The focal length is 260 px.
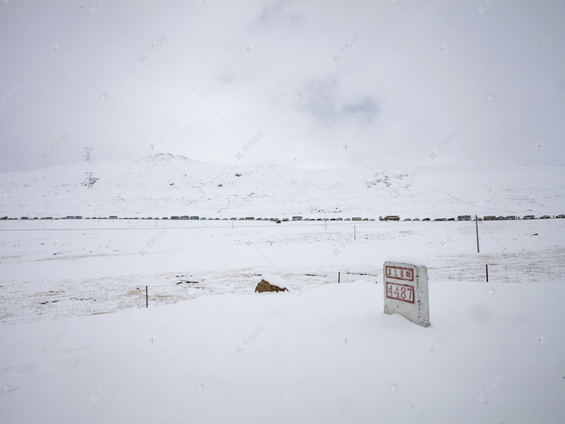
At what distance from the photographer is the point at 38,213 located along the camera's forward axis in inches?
1905

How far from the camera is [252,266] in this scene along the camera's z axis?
14512 mm

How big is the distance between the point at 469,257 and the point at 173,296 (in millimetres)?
15912

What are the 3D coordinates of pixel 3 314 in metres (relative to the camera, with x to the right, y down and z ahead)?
(-8.43, 3.09, 7.81)

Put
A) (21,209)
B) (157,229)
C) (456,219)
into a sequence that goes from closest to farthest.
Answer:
(157,229), (456,219), (21,209)

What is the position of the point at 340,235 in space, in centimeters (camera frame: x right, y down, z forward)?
(542, 219, 2509)

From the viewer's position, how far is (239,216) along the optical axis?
47.6 meters

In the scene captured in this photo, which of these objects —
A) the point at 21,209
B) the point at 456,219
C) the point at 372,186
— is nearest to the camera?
the point at 456,219

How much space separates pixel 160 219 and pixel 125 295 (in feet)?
119

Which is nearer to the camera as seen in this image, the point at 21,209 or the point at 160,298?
the point at 160,298

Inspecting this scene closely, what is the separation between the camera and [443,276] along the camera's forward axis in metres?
11.2

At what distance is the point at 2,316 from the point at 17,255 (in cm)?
1385

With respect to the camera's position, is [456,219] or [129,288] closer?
[129,288]

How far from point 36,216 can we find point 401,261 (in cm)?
5971

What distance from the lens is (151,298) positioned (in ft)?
28.8

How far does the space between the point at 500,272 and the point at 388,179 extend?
66105 millimetres

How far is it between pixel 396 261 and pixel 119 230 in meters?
30.9

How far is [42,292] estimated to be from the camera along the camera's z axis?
10021 millimetres

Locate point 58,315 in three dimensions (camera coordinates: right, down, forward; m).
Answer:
(-6.45, 2.98, 7.46)

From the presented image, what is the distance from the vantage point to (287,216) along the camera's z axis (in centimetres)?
4600

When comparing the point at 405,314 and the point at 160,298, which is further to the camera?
the point at 160,298

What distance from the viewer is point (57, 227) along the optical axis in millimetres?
30139

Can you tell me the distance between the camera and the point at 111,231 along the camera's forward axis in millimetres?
27785
